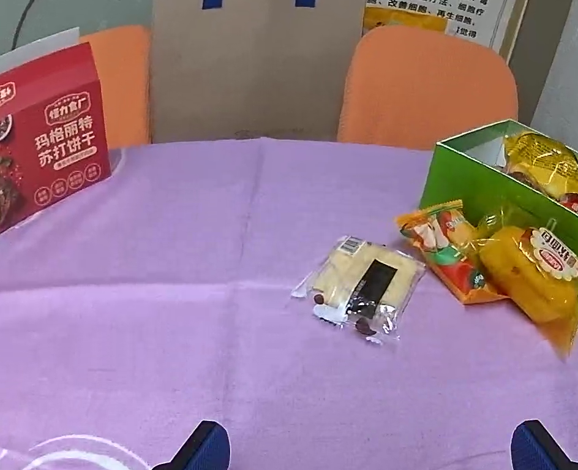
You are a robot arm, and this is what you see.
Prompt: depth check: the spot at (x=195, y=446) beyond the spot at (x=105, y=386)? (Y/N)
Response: N.

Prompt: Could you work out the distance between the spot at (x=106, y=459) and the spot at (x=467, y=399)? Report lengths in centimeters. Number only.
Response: 19.2

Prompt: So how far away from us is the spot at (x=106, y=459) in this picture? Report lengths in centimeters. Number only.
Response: 14.4

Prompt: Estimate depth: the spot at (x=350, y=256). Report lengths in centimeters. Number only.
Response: 24.7

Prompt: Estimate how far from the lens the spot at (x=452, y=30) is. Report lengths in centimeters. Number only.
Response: 86.1

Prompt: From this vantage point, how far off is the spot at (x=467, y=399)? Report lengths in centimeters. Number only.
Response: 17.1

